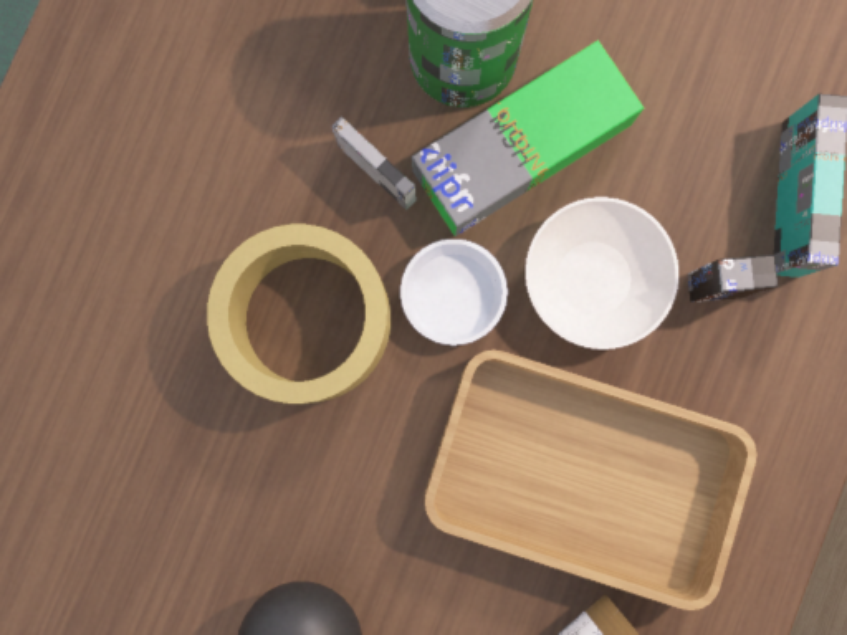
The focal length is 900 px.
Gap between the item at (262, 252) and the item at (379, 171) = 4.0 centimetres
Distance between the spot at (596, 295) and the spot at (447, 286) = 8.9 centimetres
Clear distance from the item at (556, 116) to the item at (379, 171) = 0.8 centimetres
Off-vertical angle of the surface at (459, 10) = 89 deg
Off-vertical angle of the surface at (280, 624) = 54 deg
